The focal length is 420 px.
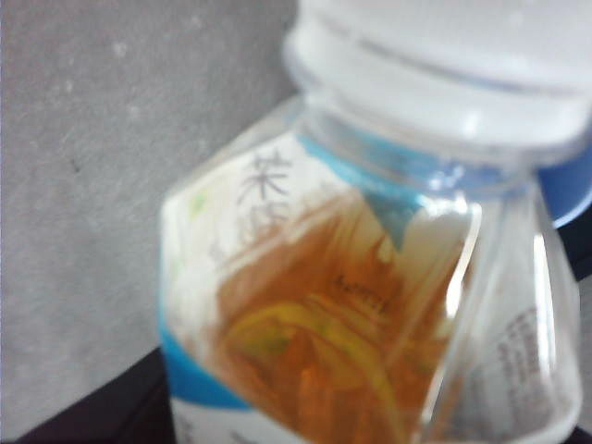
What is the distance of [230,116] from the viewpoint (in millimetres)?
372

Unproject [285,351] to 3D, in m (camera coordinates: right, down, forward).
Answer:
(-0.004, 0.026, 0.084)

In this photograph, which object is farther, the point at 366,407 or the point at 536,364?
the point at 536,364

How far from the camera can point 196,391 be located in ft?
0.329

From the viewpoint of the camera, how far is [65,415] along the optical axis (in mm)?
78

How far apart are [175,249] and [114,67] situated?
32.8 centimetres

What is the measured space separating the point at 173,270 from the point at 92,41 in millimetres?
385

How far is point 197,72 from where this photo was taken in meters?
0.389

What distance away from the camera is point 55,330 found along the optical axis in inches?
14.82

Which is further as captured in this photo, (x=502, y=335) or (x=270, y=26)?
(x=270, y=26)

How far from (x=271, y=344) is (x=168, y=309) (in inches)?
1.24

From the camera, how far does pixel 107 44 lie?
0.422 metres

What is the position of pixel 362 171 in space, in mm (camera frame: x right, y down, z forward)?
(30, -26, 211)

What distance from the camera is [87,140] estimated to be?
15.96 inches

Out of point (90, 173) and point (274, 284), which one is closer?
point (274, 284)

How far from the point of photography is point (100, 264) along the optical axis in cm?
37.7

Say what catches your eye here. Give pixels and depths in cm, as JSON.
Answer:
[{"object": "white cap", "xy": [444, 66], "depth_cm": 21.3}]

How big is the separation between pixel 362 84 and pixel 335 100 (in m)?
0.017
